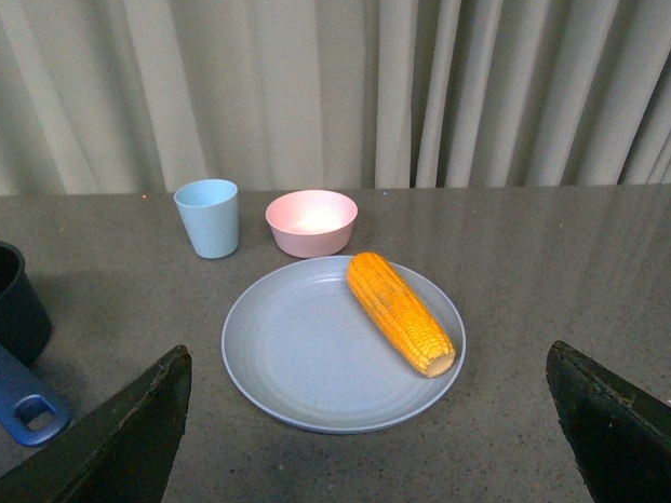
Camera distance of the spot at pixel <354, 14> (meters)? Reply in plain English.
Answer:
Measured from the camera, the spot at pixel <354, 14> is 0.593 meters away.
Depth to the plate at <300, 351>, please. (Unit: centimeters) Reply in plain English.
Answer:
From the viewpoint of this photo, the plate at <300, 351> is 40.9 centimeters away.
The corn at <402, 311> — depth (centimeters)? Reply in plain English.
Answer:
The corn at <402, 311> has a depth from the camera of 39.3 centimeters.
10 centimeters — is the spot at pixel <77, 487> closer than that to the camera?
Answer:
yes
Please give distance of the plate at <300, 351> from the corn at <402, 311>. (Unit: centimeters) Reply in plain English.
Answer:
Taking depth into account, the plate at <300, 351> and the corn at <402, 311> are 10.4 centimeters apart.
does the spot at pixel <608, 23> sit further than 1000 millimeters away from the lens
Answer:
no
